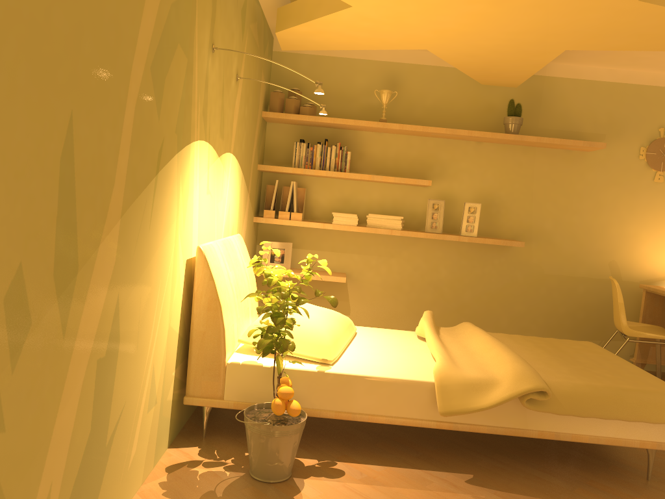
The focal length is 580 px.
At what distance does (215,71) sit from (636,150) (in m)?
3.55

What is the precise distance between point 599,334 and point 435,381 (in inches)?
111

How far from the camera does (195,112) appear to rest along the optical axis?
2.47m

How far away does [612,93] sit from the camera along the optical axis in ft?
15.1

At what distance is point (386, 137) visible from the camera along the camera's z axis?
4651 mm

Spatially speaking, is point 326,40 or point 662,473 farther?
point 326,40

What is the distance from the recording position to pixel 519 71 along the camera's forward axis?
13.0 feet

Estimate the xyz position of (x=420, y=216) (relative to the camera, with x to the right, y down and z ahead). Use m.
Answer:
(0.72, -0.27, 4.70)

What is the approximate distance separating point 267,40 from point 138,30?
2687 mm

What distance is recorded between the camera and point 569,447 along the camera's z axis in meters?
2.95

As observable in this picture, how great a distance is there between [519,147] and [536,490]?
9.62 feet

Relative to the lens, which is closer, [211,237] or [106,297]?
[106,297]

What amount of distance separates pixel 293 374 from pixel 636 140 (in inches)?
142

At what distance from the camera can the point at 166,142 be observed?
210cm

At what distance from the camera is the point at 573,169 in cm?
465

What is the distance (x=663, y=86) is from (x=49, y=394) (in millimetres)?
4898

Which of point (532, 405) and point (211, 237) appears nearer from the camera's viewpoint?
point (532, 405)

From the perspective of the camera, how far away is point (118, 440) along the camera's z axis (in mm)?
1892

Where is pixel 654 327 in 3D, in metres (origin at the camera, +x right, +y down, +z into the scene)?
(2.41, 0.59, 4.31)

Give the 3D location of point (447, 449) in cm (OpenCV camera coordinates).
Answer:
(56, 97, 279)

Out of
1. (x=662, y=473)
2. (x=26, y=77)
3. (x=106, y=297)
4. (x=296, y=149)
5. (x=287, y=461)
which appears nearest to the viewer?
(x=26, y=77)

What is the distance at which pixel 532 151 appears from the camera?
4.64 metres

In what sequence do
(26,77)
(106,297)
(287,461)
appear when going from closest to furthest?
(26,77) → (106,297) → (287,461)
